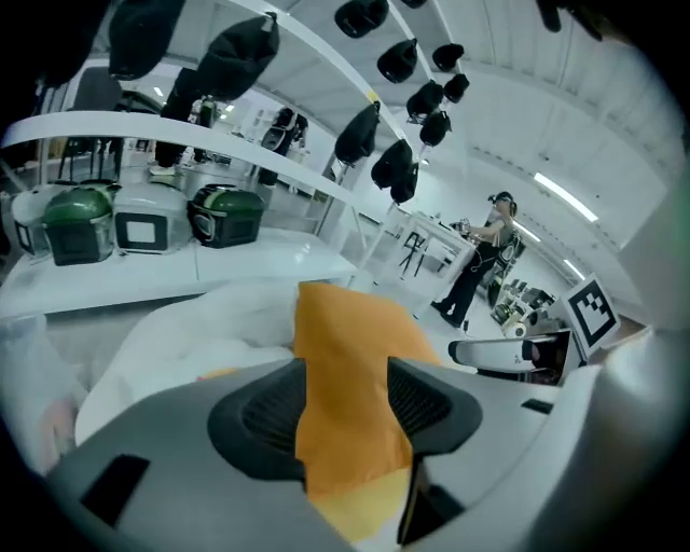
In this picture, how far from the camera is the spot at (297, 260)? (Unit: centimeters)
It's roughly 89.9 centimeters from the lens.

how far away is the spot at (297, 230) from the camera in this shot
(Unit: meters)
Roughly 1.320 meters from the viewpoint.

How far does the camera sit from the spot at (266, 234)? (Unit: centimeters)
Looks like 99.8 centimeters.

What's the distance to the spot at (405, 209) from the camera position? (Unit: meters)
Close to 4.219 meters.

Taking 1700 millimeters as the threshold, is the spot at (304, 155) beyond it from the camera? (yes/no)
Yes.

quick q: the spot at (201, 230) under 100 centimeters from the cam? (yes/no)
Yes.

